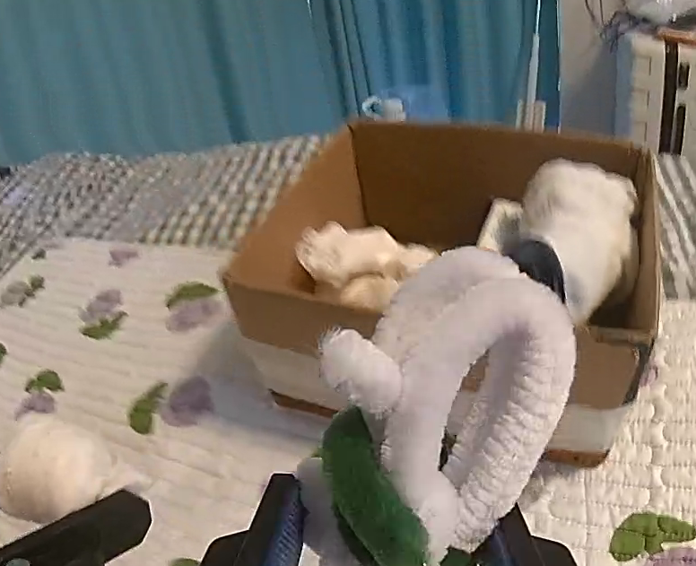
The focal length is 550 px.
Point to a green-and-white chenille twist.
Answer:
[445, 429]

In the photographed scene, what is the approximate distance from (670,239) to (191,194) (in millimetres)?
515

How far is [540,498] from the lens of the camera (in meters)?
0.28

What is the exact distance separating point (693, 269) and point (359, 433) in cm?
39.3

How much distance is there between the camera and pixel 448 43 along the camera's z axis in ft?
6.68

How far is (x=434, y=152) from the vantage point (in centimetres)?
39.2

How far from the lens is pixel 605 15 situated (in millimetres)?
1680

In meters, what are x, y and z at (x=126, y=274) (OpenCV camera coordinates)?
(-0.225, -0.012, 0.533)

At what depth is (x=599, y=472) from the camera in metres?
0.28

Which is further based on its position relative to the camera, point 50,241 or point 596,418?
point 50,241

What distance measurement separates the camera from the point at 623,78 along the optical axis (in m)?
1.52

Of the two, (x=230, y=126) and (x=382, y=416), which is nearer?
(x=382, y=416)

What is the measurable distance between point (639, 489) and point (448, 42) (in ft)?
6.83

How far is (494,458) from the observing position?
92mm

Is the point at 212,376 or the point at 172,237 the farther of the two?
the point at 172,237

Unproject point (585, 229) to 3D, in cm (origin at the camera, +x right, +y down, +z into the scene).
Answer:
(12.6, -3.1, 27.6)

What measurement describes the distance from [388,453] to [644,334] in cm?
16.8

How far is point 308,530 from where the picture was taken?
107 mm
